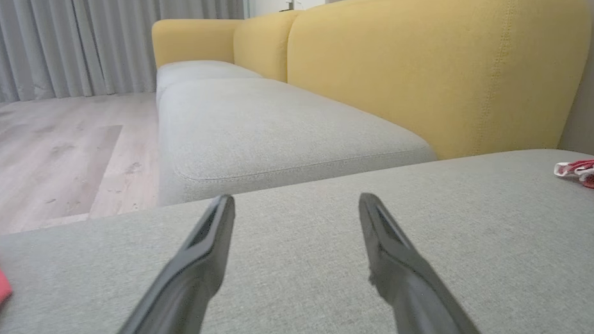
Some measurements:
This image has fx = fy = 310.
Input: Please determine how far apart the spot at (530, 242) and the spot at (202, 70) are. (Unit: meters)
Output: 1.88
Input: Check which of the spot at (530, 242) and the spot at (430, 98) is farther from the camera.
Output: spot at (430, 98)
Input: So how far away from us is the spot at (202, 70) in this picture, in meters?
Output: 1.86
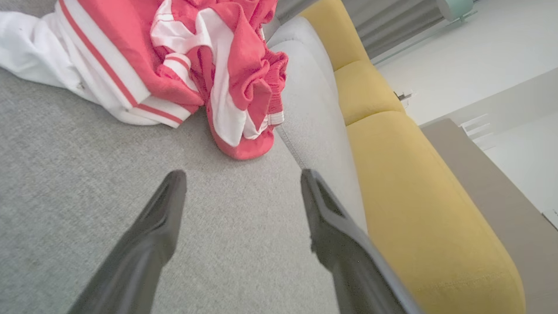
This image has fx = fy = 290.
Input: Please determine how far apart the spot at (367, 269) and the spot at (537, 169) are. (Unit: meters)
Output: 2.07
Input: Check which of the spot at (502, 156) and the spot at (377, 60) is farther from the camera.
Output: spot at (377, 60)
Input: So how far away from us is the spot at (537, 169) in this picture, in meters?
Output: 1.64
